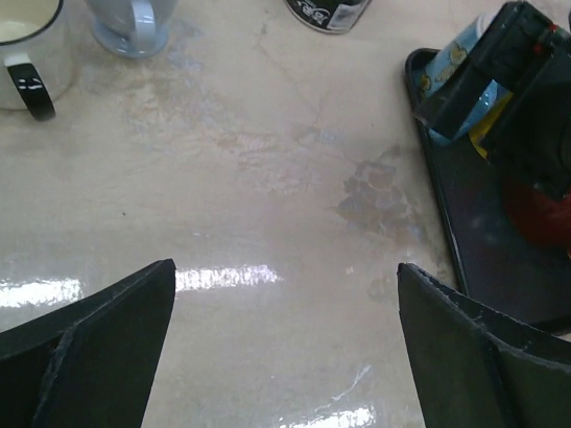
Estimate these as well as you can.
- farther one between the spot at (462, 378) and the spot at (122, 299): spot at (122, 299)
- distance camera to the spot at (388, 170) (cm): 42.6
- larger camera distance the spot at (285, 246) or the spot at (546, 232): spot at (546, 232)
